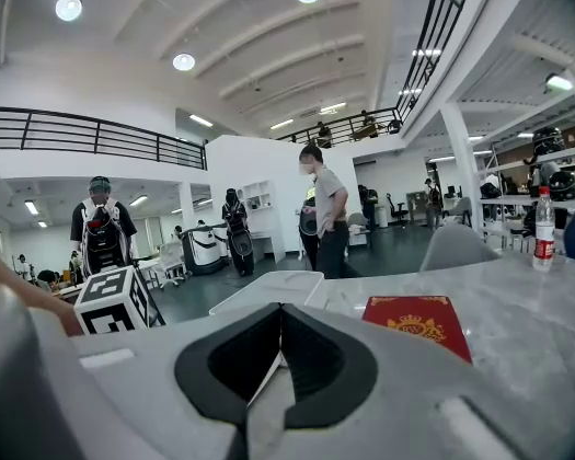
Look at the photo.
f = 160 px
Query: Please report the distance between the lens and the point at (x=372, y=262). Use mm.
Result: 2505 mm
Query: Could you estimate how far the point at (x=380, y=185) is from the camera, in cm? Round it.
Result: 493 cm
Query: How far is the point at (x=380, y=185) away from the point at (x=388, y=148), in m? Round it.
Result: 1.30 m
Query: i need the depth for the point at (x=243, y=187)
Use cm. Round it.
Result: 392 cm
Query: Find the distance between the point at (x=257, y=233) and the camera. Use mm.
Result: 3748 mm
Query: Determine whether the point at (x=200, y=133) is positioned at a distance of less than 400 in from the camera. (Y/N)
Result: Y
